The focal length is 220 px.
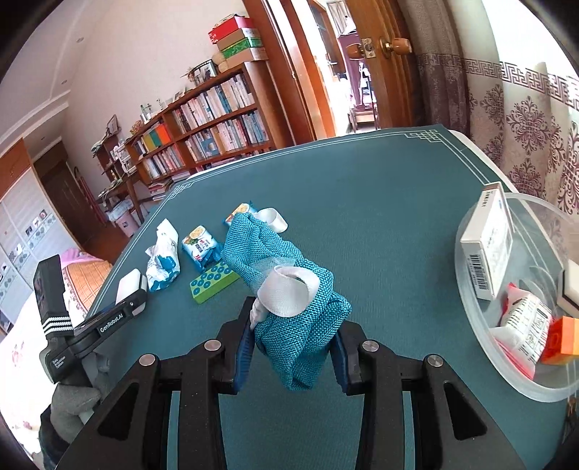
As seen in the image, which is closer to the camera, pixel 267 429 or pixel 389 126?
pixel 267 429

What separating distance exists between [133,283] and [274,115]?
3.982 ft

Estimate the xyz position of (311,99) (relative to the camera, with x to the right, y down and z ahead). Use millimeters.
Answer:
(138, -956, 1238)

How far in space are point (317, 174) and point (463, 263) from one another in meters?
0.28

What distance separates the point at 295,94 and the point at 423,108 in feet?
2.53

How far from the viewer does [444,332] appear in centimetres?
13.8

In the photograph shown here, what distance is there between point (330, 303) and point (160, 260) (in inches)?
9.80

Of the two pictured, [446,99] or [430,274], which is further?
[446,99]

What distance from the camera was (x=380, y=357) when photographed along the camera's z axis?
0.07 metres

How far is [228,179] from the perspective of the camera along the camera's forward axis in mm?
487

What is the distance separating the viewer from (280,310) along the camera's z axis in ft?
0.28

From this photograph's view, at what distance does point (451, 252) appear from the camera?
18.4 cm

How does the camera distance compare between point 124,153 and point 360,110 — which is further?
point 360,110

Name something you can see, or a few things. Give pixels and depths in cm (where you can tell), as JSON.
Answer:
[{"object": "white box", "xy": [489, 250]}, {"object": "white ribbon", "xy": [290, 286], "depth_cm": 8.5}, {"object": "curtain", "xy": [525, 119]}, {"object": "clear plastic bin", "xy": [470, 318]}, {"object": "open door", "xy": [376, 62]}]

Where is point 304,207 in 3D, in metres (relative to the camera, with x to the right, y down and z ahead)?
(0.020, -0.053, 0.314)

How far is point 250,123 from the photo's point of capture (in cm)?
119.7

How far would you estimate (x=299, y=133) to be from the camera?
1302mm

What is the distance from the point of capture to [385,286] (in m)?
0.19
